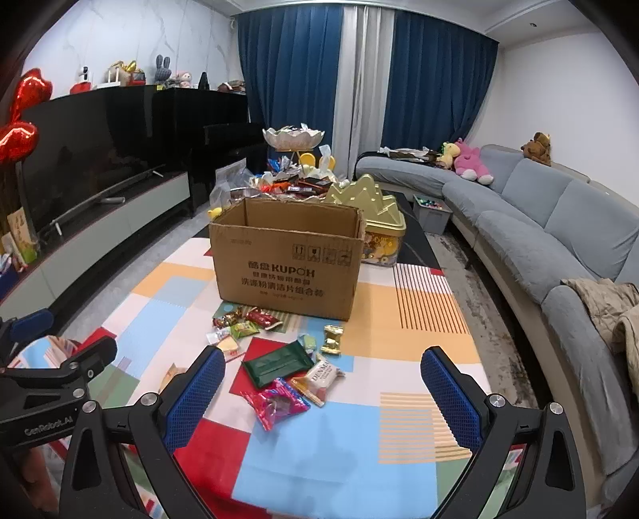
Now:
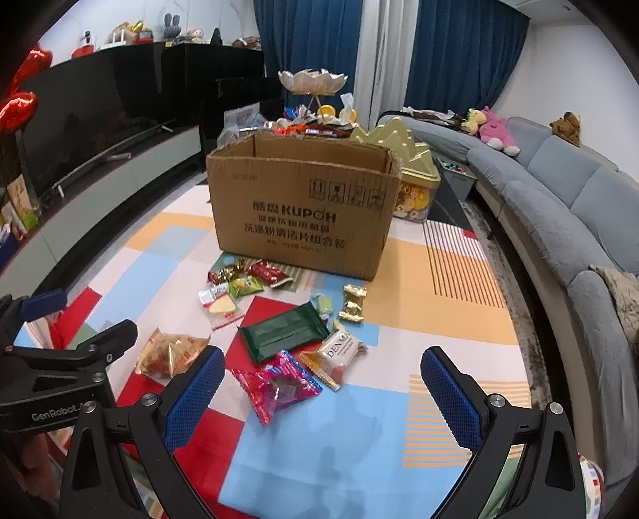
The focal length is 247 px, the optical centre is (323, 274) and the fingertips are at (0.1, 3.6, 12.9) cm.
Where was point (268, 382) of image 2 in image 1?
[268, 399]
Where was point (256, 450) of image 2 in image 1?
[261, 454]
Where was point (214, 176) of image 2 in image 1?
[215, 240]
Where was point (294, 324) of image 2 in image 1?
[285, 358]
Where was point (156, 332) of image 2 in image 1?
[173, 366]
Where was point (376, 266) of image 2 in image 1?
[350, 309]
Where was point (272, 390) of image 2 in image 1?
[271, 405]
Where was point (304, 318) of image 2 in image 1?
[293, 353]
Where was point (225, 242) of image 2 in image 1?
[225, 293]
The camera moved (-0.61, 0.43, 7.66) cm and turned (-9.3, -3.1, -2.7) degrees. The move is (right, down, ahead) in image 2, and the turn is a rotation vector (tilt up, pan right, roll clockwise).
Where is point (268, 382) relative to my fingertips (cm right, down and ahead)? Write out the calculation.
Same point in image 1: (268, 399)
Lens distortion: too large to triangulate
Depth by eye ≈ 18.9 cm
Right of the camera ≈ -4.6 cm
Down from the camera ≈ 9.0 cm
From the fingertips = (right, down, depth) - fingertips = (-4.6, 9.0, 18.9) - (0.1, 3.6, 12.9) = (-4.7, 5.4, 6.0) cm
Would closing now pinch that exact spot? no
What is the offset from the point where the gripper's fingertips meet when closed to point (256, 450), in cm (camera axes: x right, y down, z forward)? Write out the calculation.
Same point in image 1: (261, 454)
Lens distortion: too large to triangulate
Depth by eye ≈ 17.2 cm
Right of the camera ≈ -5.9 cm
Down from the camera ≈ 15.6 cm
From the fingertips = (right, down, depth) - fingertips = (-5.9, 15.6, 17.2) - (0.1, 3.6, 12.9) = (-6.0, 12.0, 4.3) cm
Would closing now pinch that exact spot? no
